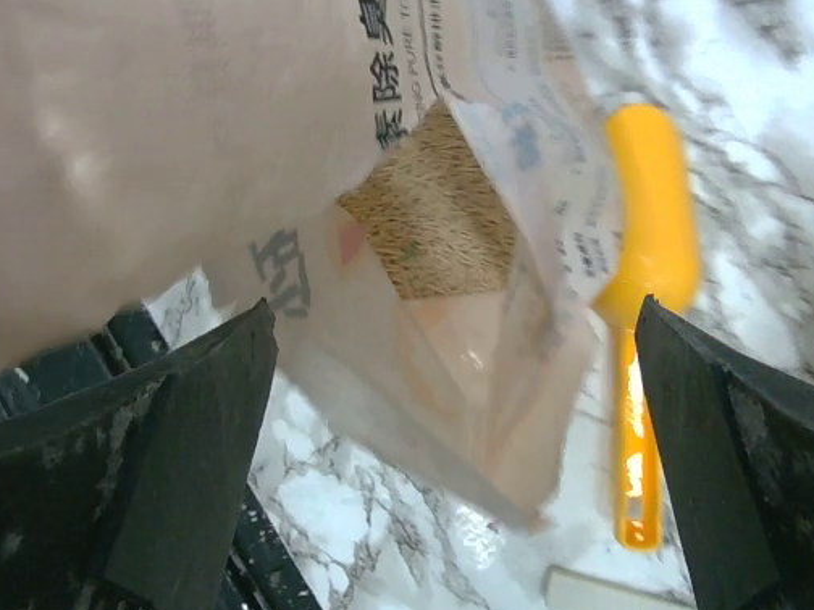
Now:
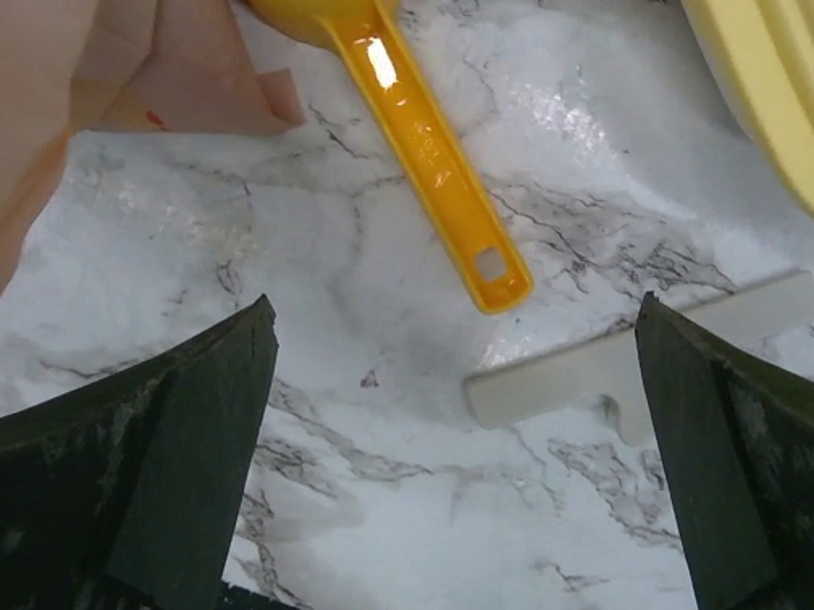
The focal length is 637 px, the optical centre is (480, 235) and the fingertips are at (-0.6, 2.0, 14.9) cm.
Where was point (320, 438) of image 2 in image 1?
[439, 541]
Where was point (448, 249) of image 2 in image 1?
[613, 483]
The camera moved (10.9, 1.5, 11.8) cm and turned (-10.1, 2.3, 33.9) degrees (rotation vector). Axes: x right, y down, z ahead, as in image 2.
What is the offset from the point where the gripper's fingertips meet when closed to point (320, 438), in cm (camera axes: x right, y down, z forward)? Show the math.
Same point in image 1: (439, 541)
Lens distortion: small
Without the rotation = (439, 541) rotated by (10.1, -2.3, -33.9) degrees = (553, 398)
Parallax in x = 553 - 320 = 233 px
Pixels from centre = 553 - 480 = 73 px
Depth = (focal length * move right - pixels from centre * move ahead) / parallax = (637 * 10.9 - 73 * 11.8) / 233 = (6943.3 - 861.4) / 233 = 6081.9 / 233 = 26.1 cm
Right of the camera = (x - centre x) * depth / focal length = (320 - 480) * 26.1 / 637 = -6.6 cm
Down from the camera = (y - centre y) * depth / focal length = (438 - 235) * 26.1 / 637 = 8.3 cm
From the fingertips = (right, down, depth) - fingertips = (-6.6, 8.3, 26.1) - (-0.6, 2.0, 14.9) = (-6.0, 6.3, 11.2) cm
Would closing now pinch that exact spot? no
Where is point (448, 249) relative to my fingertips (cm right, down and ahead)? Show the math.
Same point in image 1: (613, 483)
Lens distortion: small
Without the rotation = (613, 483) rotated by (10.1, -2.3, -33.9) degrees = (662, 264)
Parallax in x = 662 - 448 = 214 px
Pixels from centre = 662 - 480 = 182 px
Depth = (focal length * move right - pixels from centre * move ahead) / parallax = (637 * 10.9 - 182 * 11.8) / 214 = (6943.3 - 2147.6) / 214 = 4795.7 / 214 = 22.4 cm
Right of the camera = (x - centre x) * depth / focal length = (448 - 480) * 22.4 / 637 = -1.1 cm
Down from the camera = (y - centre y) * depth / focal length = (249 - 235) * 22.4 / 637 = 0.5 cm
From the fingertips = (right, down, depth) - fingertips = (-1.1, 0.5, 22.4) - (-0.6, 2.0, 14.9) = (-0.5, -1.5, 7.5) cm
Would closing now pinch that exact spot? no
